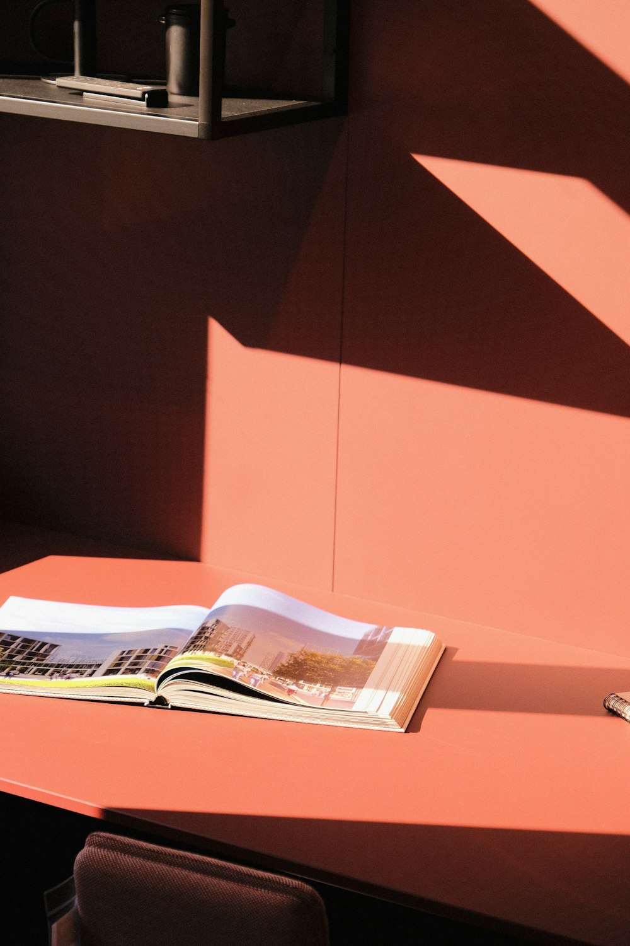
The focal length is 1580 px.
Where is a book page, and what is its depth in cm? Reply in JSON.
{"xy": [281, 651], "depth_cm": 143.2}
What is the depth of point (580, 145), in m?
1.41
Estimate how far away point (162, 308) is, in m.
1.64
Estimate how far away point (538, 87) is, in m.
1.41
